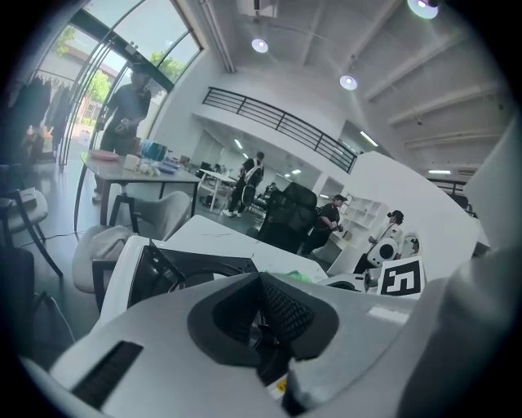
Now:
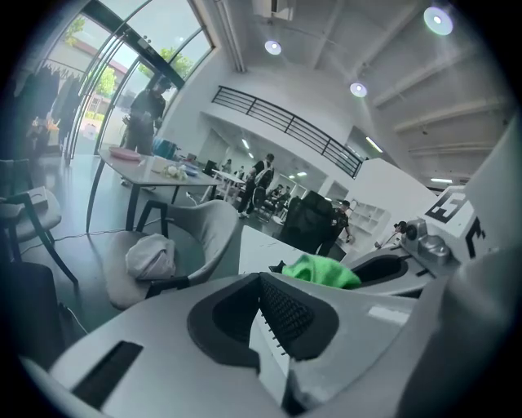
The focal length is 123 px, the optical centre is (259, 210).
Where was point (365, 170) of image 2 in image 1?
[360, 164]
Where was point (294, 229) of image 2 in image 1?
[278, 225]
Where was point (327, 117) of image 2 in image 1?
[319, 112]
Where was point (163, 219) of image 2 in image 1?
[132, 213]
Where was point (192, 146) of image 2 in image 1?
[185, 148]
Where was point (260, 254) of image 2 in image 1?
[196, 242]
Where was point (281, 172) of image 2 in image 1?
[277, 171]
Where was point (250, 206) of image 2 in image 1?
[242, 205]
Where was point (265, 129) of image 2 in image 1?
[256, 127]
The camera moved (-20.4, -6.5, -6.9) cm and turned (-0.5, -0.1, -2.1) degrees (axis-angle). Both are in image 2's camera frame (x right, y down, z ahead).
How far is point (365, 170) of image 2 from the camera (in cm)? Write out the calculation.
Same point in image 1: (360, 164)
Lens distortion: too large to triangulate
Depth by eye: about 330.5 cm
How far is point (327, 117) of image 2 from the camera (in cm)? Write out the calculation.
Same point in image 1: (319, 112)
Lens distortion: too large to triangulate
Depth by eye: about 345.2 cm
